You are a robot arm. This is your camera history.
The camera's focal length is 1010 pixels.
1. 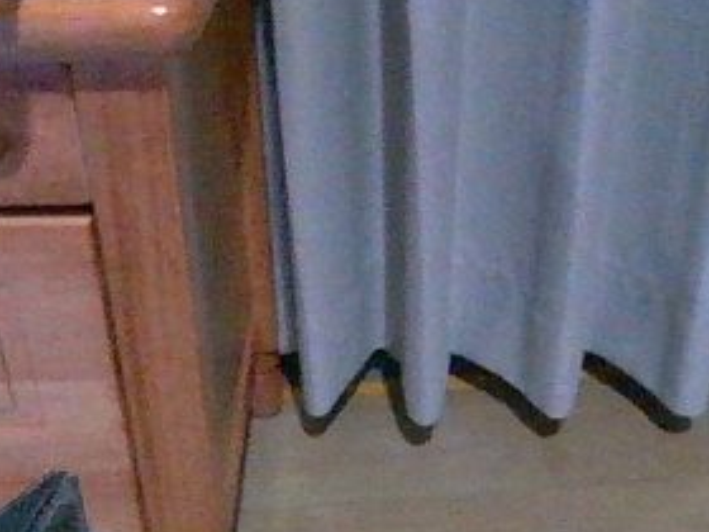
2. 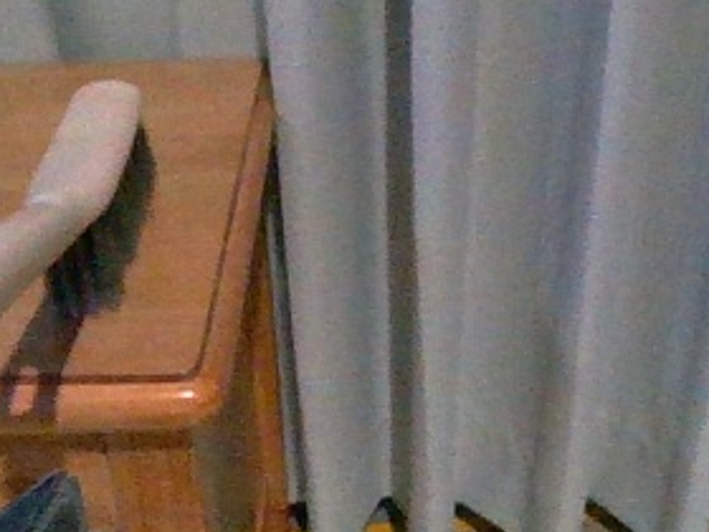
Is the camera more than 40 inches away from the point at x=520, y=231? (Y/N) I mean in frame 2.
N
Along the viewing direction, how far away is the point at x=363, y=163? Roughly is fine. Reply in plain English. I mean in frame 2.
Roughly 31 inches.
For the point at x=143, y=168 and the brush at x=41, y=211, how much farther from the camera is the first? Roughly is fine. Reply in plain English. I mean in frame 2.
By about 8 inches.
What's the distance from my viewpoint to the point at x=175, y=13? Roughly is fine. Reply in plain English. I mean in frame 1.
15 inches from the camera.
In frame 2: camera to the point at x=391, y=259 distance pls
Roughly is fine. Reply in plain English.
Roughly 33 inches.
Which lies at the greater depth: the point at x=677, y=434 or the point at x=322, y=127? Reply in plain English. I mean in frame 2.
That would be the point at x=677, y=434.
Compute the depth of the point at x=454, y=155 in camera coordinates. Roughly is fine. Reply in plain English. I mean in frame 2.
The depth is 29 inches.
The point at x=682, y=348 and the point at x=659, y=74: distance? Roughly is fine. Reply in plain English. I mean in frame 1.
It comes to 10 inches.
